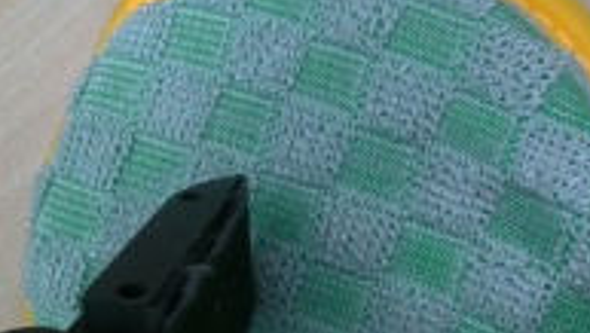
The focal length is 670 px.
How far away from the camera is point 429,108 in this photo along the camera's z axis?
10.2 centimetres

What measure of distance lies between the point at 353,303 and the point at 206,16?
0.054 metres

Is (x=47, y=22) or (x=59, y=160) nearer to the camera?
(x=59, y=160)

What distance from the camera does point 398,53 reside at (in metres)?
0.104

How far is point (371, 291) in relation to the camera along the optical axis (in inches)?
4.08

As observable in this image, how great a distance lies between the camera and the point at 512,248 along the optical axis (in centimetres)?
9.7

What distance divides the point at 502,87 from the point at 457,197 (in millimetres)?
18

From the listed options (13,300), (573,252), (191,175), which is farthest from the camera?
(13,300)

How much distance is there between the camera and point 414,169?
0.103 metres

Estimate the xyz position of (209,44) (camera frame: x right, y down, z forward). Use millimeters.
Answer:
(-14, -20, 116)

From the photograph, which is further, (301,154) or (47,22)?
(47,22)

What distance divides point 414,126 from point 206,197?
0.035m

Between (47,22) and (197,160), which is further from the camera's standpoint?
(47,22)

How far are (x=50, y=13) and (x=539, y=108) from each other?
0.113 metres

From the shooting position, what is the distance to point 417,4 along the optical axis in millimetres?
104

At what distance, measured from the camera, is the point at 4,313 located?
15.8 cm

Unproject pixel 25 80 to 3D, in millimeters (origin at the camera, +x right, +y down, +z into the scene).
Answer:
(-59, -19, 160)

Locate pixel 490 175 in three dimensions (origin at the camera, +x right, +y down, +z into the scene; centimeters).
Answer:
(3.0, 0.1, 9.9)

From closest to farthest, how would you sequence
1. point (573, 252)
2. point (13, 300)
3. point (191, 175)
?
point (573, 252) → point (191, 175) → point (13, 300)

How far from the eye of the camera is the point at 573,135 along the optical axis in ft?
0.314

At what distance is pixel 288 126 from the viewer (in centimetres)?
10.9

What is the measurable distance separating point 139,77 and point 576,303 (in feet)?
0.266

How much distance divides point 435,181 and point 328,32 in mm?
30
